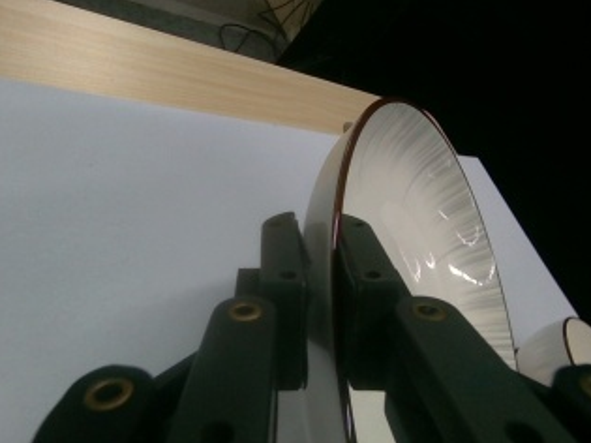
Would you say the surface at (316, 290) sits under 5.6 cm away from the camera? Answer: no
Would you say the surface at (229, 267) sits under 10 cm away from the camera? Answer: no
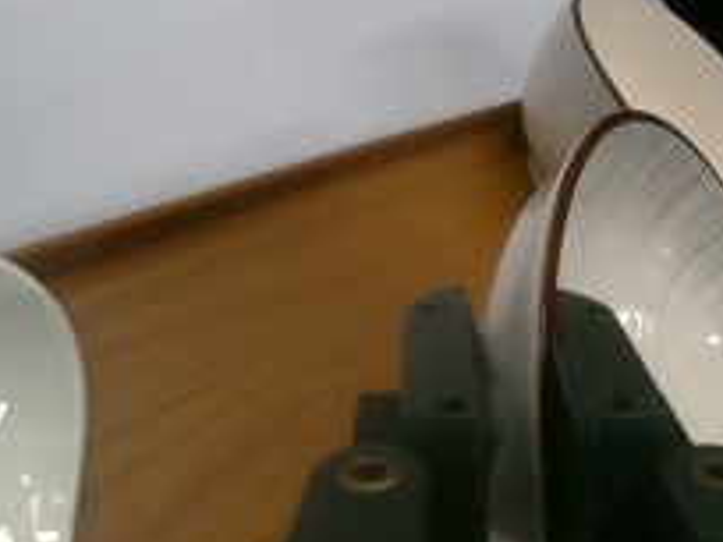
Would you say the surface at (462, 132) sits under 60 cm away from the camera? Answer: yes
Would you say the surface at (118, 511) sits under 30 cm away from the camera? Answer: yes
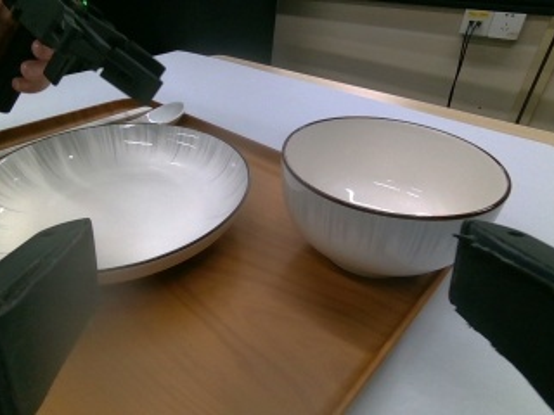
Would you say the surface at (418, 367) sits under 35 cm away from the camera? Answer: yes
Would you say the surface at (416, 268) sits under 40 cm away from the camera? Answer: yes
